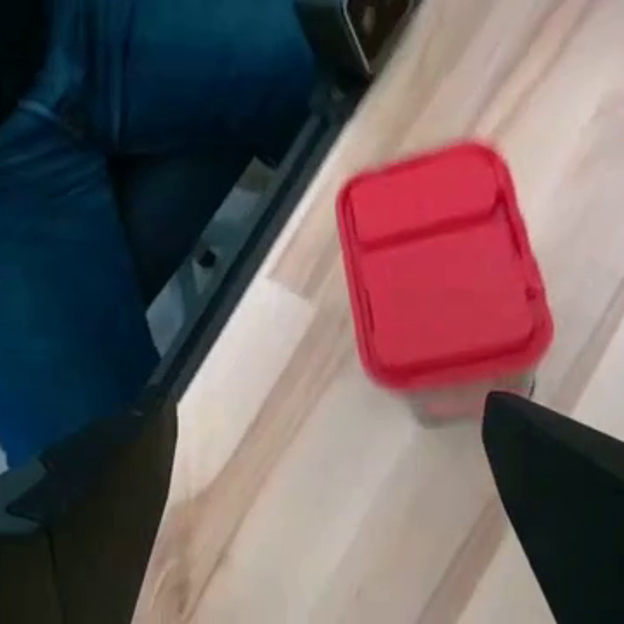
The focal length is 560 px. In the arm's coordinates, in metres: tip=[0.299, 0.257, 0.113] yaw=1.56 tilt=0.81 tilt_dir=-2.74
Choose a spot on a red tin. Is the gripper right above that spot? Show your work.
Red tin: at (444, 279)
Going straight down, the gripper lands at: (429, 470)
Error right in the image ~ 0.021 m
Error up in the image ~ 0.038 m
Image right, in the arm's axes = (cos(yaw), sin(yaw)) = (cos(1.56), sin(1.56)) = (0.011, 1.000)
Image up, in the arm's axes = (-sin(yaw), cos(yaw)) = (-1.000, 0.011)
Move = error right * image right + error up * image up = 0.021 * (0.011, 1.000) + 0.038 * (-1.000, 0.011) = (-0.038, 0.021) m
Target = tip + move = (0.299, 0.257) + (-0.038, 0.021) = (0.261, 0.278) m
Distance to move = sqrt((-0.038)**2 + 0.021**2) = 0.043 m
Lined up (within 0.02 m)? 0.043 >= 0.02, so no
